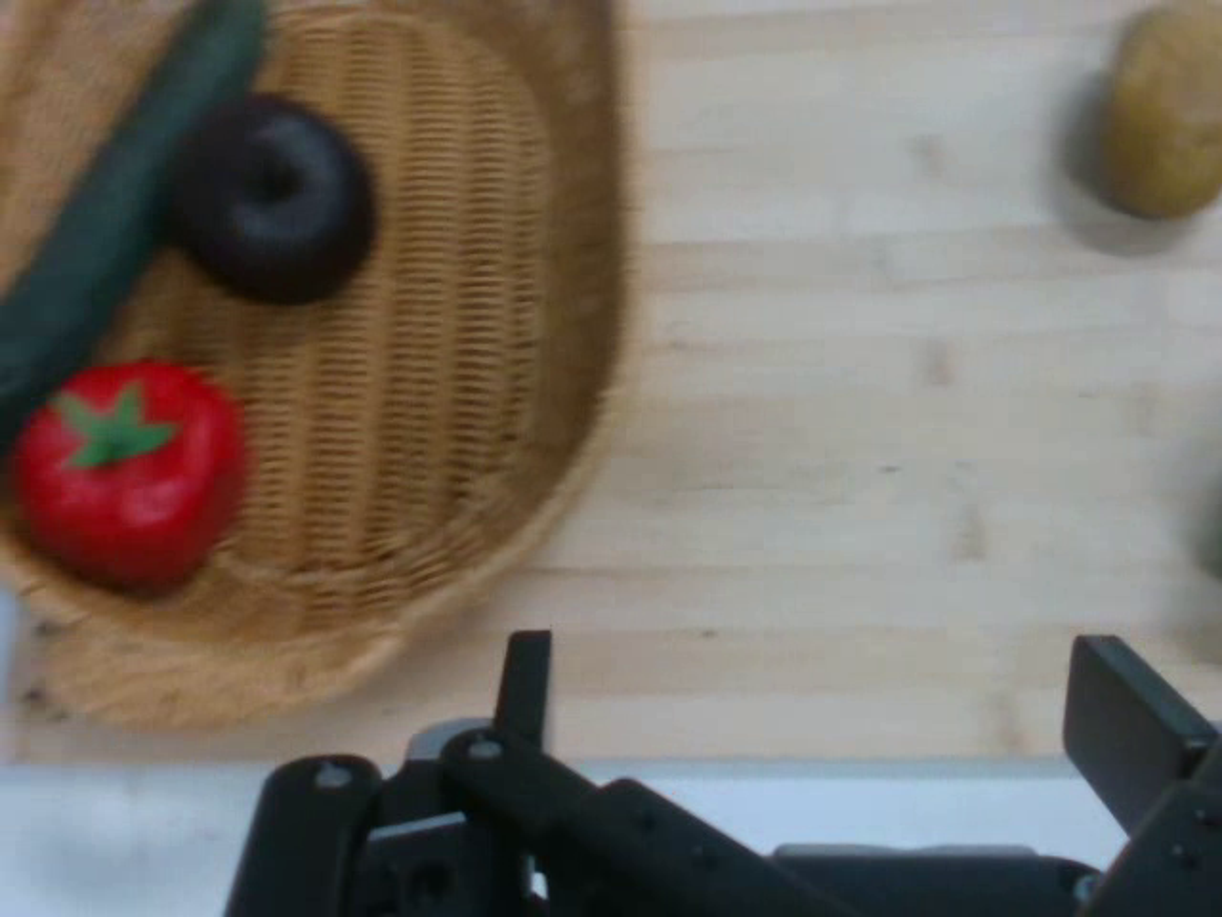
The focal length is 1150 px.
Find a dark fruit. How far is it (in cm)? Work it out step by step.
Location: (273, 209)
Edge pixels: (215, 275), (333, 127)
Size in the image = √((333 - 215)² + (275 - 127)²) = 189 px
Actual size ≈ 7.2 cm
Depth = focal length · actual size / size in the image = 1150 · 7.2 / 189 = 43.8 cm
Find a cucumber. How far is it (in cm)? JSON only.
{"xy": [62, 304], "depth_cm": 42.1}
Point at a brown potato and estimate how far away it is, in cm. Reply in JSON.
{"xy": [1165, 109], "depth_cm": 44.0}
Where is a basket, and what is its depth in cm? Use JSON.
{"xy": [430, 409], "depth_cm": 46.5}
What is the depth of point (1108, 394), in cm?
45.2
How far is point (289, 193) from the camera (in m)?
0.43
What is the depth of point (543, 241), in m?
0.48
